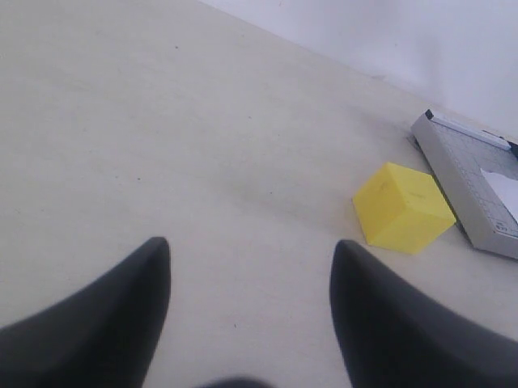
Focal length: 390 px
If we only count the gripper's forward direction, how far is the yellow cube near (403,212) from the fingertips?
8.4 in

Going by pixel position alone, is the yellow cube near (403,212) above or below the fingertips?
above

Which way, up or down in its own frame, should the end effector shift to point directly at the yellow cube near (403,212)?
down

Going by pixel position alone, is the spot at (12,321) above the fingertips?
no

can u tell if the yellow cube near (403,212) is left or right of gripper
right

